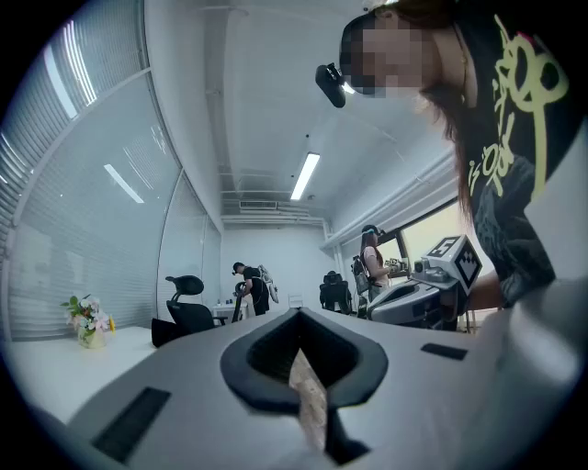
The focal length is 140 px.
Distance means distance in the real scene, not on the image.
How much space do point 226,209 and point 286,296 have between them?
2720mm

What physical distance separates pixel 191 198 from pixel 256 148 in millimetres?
1526

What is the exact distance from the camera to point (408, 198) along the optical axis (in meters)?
1.997

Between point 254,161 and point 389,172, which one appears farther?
point 254,161

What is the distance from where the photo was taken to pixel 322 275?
3.691m

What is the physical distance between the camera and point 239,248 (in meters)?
3.368

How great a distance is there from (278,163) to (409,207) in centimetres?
274.1

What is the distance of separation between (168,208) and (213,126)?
182.0 cm

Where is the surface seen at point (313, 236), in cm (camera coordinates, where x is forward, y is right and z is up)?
(404.0, 51.3, -3.4)

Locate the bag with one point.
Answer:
(175, 331)

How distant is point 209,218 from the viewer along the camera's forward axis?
2.345 meters

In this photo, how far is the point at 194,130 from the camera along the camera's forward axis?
4.361 ft

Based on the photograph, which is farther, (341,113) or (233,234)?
(233,234)

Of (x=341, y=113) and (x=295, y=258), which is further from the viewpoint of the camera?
(x=295, y=258)

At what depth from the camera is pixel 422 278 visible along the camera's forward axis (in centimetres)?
16.5

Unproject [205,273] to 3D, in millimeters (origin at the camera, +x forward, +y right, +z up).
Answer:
(2038, -1531, -639)

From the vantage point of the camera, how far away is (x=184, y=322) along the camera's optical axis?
2.571 feet

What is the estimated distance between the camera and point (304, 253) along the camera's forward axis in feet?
12.412
